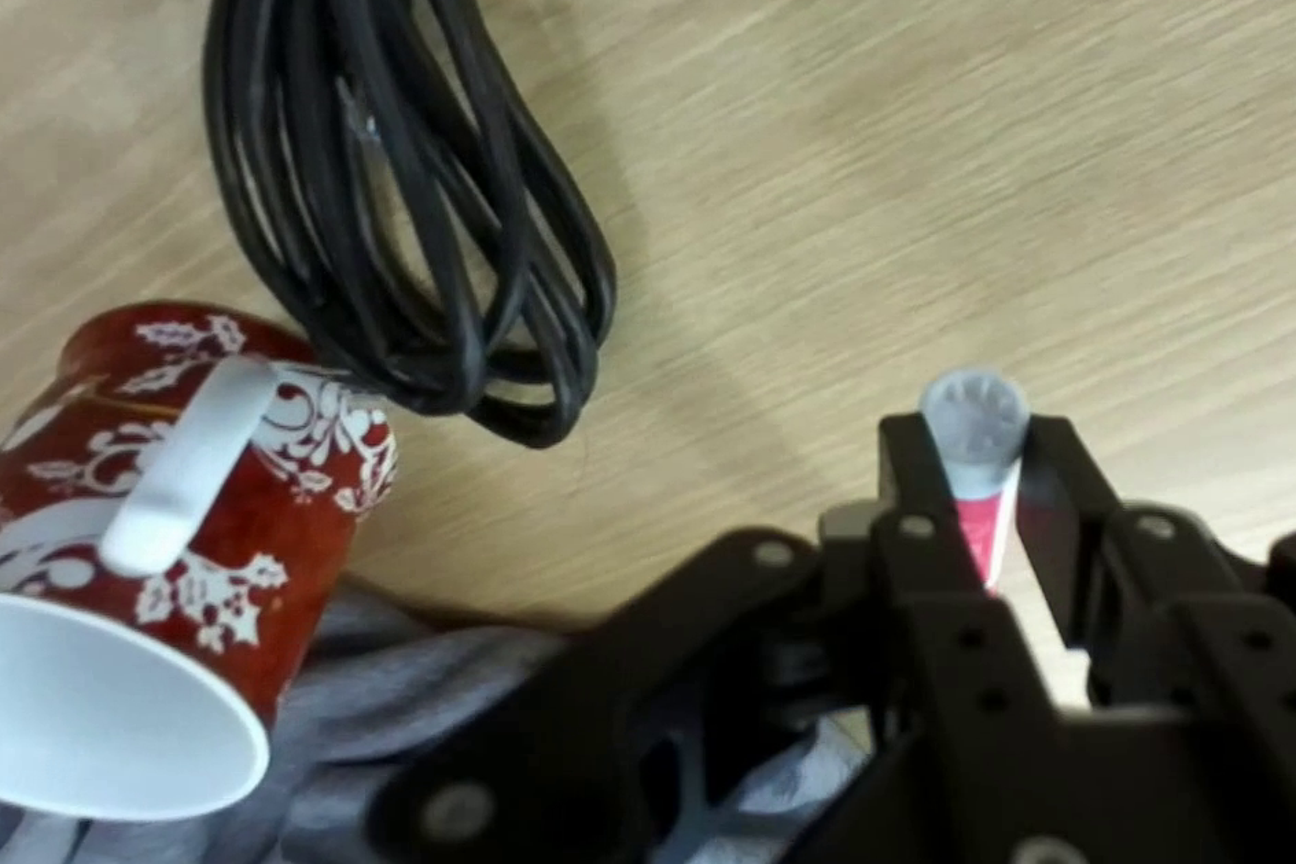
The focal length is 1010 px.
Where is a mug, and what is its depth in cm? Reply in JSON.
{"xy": [126, 556], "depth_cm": 19.3}
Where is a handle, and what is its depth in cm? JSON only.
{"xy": [162, 508], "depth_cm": 18.9}
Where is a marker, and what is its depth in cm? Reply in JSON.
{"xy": [975, 401], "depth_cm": 17.2}
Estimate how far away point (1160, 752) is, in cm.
9.1
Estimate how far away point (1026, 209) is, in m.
0.237
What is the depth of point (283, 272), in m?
0.216
